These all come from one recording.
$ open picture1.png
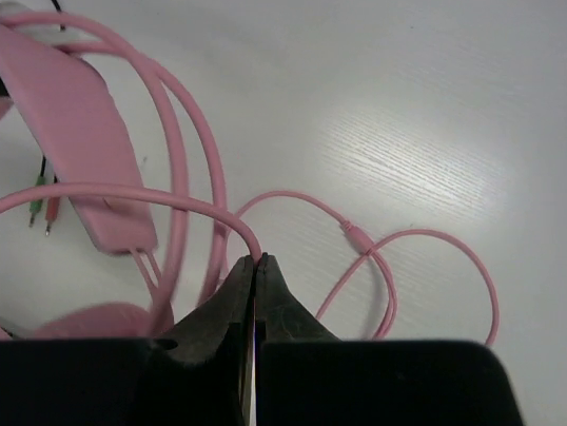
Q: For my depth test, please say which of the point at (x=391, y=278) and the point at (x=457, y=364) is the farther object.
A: point at (x=391, y=278)
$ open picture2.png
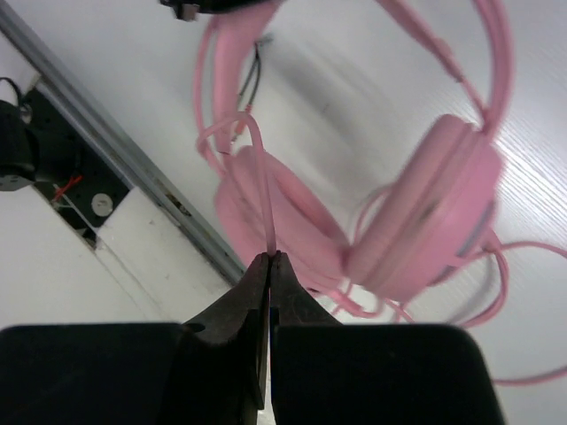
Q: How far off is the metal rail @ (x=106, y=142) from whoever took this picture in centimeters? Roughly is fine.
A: 44
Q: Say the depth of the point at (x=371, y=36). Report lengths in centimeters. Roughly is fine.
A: 35
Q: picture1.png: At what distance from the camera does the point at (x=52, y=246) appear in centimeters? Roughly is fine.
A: 38
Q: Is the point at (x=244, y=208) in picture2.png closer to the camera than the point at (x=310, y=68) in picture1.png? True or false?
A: true
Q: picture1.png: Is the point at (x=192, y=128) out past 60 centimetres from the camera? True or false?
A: false
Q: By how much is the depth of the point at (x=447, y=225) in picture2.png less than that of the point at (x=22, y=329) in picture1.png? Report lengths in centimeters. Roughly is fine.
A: 21
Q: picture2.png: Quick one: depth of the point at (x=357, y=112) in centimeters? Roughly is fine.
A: 36
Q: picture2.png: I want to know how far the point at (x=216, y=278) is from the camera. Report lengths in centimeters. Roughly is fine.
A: 42
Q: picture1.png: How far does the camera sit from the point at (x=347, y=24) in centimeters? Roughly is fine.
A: 38
